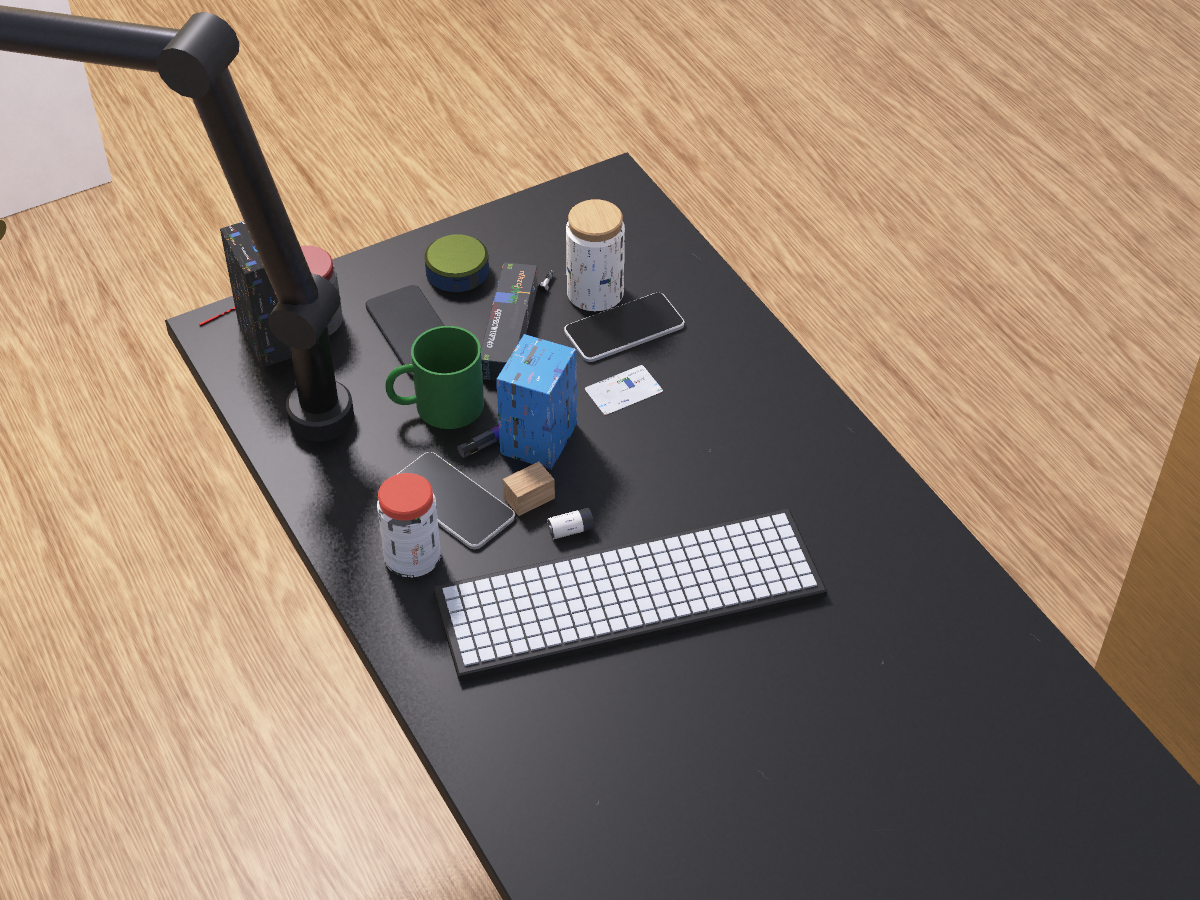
What's the distance to the box at (537, 401) from the camera position? (in meters) Number only. 2.23
Give the depth of the phone at (623, 327) relative to the camera. (in meters) Number only. 2.47
camera to the battery at (479, 442) distance pls
(in meters) Number only. 2.32
From this vantage point, how far off is the point at (820, 341)? (in meters) Number only. 3.75
